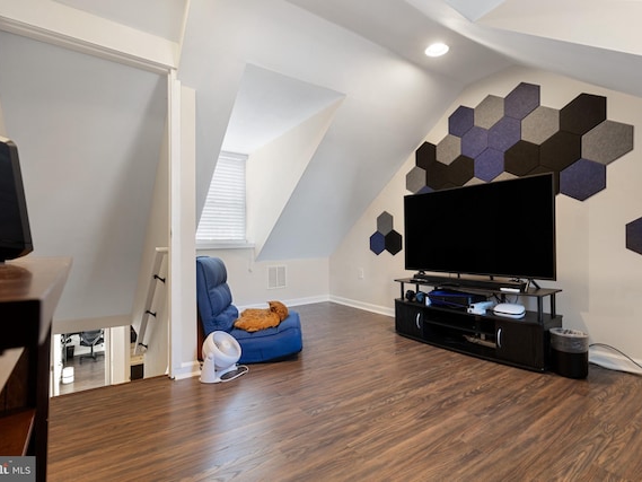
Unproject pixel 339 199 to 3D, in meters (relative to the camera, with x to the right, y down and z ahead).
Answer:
(0.24, -0.55, 4.58)

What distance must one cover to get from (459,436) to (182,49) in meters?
3.03

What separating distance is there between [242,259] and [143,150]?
2143 millimetres

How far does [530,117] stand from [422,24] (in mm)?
1431

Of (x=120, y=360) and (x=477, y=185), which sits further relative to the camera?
(x=120, y=360)

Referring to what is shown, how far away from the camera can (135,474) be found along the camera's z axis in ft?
4.94

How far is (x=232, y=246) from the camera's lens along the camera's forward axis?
467 centimetres

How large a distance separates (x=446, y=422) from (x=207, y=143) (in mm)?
2874

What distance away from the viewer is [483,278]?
11.7ft

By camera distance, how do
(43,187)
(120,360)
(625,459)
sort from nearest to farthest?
(625,459), (43,187), (120,360)

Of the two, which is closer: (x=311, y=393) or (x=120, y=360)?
(x=311, y=393)

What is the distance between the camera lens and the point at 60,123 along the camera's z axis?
8.42ft

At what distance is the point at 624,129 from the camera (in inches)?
107

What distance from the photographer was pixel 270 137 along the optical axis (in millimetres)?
4486

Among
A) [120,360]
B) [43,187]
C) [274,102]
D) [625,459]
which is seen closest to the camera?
[625,459]

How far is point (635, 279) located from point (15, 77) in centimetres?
466

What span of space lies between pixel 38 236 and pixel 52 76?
4.82ft

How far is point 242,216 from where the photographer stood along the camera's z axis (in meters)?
5.01

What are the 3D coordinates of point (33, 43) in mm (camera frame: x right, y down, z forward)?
(-1829, -1255, 2177)

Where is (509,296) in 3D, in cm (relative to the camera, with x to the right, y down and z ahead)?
(181, 53, 334)

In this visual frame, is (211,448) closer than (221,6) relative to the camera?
Yes

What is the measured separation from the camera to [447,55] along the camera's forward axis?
3.16 metres

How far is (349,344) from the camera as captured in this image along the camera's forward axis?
3.38 metres
